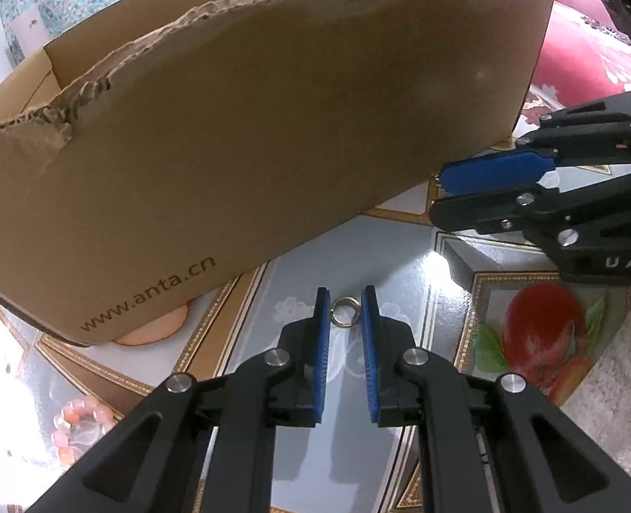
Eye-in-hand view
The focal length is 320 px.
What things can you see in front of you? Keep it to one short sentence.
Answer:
I can see a cardboard box, a small gold-coloured ring, a pink beaded bracelet, another black-and-blue gripper and a patterned tabletop covering.
Of the spot at pixel x=427, y=149 and the torn brown cardboard box at x=241, y=139, which has the smaller depth?
Answer:
the torn brown cardboard box at x=241, y=139
In this photo, does the spot at pixel x=227, y=59 lie less than 35mm from the point the shot was taken from?
Answer:
nope
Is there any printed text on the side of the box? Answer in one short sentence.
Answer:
Yes, part of a web address is printed on it.
How much is the distance from the spot at pixel x=553, y=71 to the torn brown cardboard box at x=241, y=139?
Answer:
approx. 339mm
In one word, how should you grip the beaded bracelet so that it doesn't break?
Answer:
Gently
